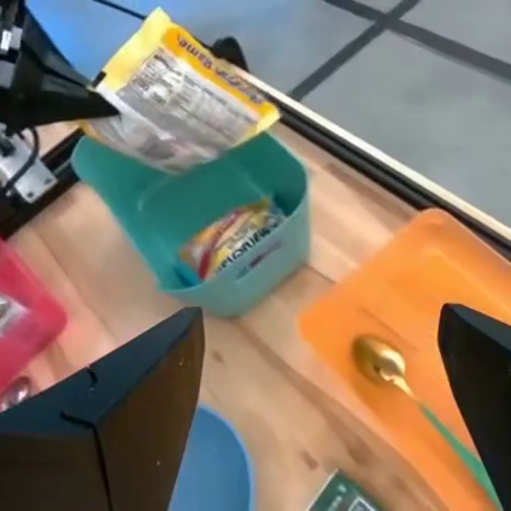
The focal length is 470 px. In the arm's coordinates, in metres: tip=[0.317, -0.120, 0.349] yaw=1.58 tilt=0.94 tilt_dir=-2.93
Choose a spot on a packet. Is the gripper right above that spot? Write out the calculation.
Packet: pixel (195, 108)
Going straight down, the gripper lands at: (409, 480)
Error right in the picture ≈ -0.118 m
Error up in the picture ≈ 0.241 m
Picture right, in the arm's axes = (cos(yaw), sin(yaw)) = (cos(1.58), sin(1.58)) = (-0.009, 1.000)
Picture up, in the arm's axes = (-sin(yaw), cos(yaw)) = (-1.000, -0.009)
Move = error right * picture right + error up * picture up = -0.118 * (-0.009, 1.000) + 0.241 * (-1.000, -0.009) = (-0.240, -0.120) m
New position = tip + move = (0.317, -0.120) + (-0.240, -0.120) = (0.077, -0.240) m
Distance to move = sqrt((-0.240)^2 + (-0.120)^2) = 0.268 m
Lined up (within 0.02 m)? 0.268 >= 0.02, so no
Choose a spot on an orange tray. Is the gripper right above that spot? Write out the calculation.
Orange tray: pixel (437, 267)
Going straight down, the gripper lands at: (409, 480)
Error right in the picture ≈ 0.057 m
Error up in the picture ≈ 0.205 m
Picture right, in the arm's axes = (cos(yaw), sin(yaw)) = (cos(1.58), sin(1.58)) = (-0.009, 1.000)
Picture up, in the arm's axes = (-sin(yaw), cos(yaw)) = (-1.000, -0.009)
Move = error right * picture right + error up * picture up = 0.057 * (-0.009, 1.000) + 0.205 * (-1.000, -0.009) = (-0.206, 0.055) m
New position = tip + move = (0.317, -0.120) + (-0.206, 0.055) = (0.111, -0.065) m
Distance to move = sqrt((-0.206)^2 + 0.055^2) = 0.213 m
Lined up (within 0.02 m)? 0.213 >= 0.02, so no
